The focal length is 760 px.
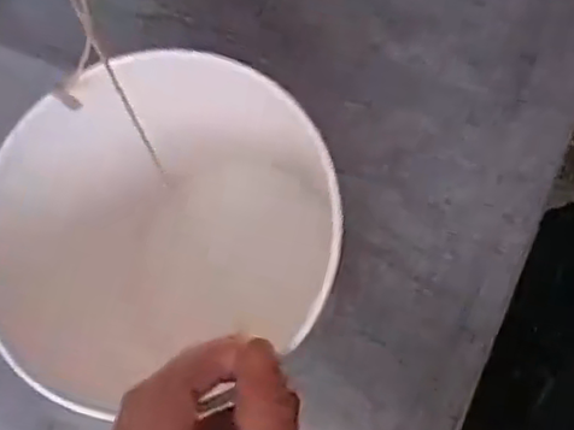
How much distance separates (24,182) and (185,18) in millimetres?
188

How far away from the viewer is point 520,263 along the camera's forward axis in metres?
0.457

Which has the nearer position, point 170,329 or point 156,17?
point 170,329

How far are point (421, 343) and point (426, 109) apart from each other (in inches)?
6.06

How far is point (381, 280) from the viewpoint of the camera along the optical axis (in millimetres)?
460

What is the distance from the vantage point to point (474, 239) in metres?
0.466

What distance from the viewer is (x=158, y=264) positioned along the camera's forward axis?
1.409ft

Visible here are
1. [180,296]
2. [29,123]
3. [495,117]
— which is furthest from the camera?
[495,117]

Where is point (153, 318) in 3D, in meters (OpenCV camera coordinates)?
(-0.075, 0.059, 0.432)

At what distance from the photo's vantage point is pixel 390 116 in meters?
0.496

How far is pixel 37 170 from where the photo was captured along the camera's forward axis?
37.4 cm

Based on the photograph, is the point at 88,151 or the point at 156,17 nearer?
the point at 88,151

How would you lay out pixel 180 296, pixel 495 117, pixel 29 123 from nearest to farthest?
pixel 29 123 → pixel 180 296 → pixel 495 117

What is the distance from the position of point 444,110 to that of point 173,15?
19.0 centimetres

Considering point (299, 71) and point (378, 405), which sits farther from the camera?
point (299, 71)

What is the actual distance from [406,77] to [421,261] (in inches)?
4.93

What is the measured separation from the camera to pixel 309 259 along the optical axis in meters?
0.436

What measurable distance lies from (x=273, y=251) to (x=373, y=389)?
0.101 meters

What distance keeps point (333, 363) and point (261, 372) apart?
16.4 cm

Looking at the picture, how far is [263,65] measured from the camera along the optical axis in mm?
506

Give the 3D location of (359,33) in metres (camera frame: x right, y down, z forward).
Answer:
(0.049, -0.122, 0.508)

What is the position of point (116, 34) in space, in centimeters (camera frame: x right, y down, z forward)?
(-11.1, -11.8, 50.1)

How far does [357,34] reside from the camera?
0.508 metres
